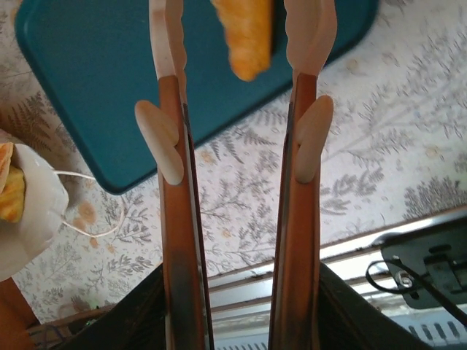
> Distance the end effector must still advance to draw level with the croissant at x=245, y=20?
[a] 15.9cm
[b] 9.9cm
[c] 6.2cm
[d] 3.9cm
[a] 15.9cm
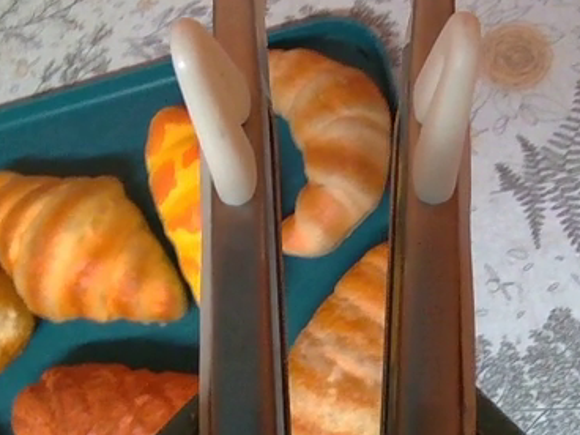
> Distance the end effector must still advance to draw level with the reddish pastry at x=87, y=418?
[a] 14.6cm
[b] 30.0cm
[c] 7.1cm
[a] 14.6cm
